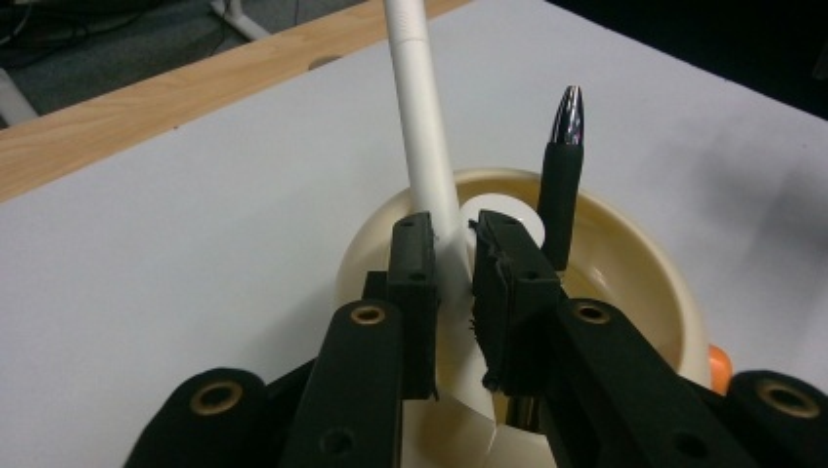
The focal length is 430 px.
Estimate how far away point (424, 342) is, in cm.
7.5
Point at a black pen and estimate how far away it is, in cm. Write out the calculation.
Location: (565, 147)
Edges: (541, 178), (576, 183)
Size in the image = sqrt((576 - 541)^2 + (183 - 178)^2) = 35 px
True size ≈ 1.0 cm
Depth = focal length * true size / size in the image = 430 * 1.0 / 35 = 12.3 cm
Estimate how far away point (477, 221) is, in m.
0.107
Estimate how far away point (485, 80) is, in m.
0.357
